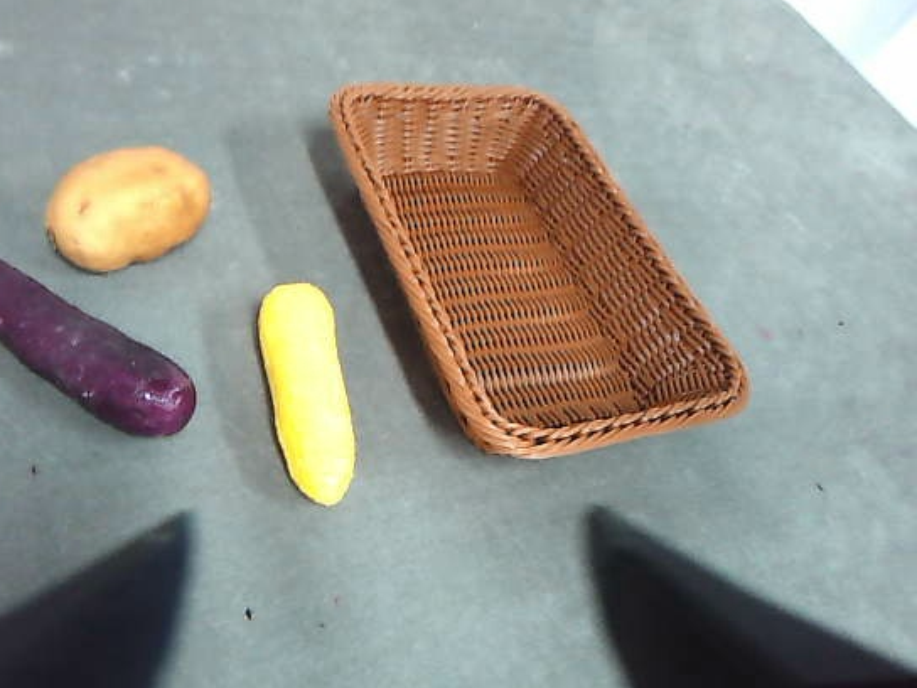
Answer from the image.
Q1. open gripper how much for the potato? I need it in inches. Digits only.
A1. 2.4

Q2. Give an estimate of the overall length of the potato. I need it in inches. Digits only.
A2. 3.7

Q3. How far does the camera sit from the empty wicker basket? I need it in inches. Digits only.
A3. 18.7

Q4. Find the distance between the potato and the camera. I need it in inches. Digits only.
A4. 16.4

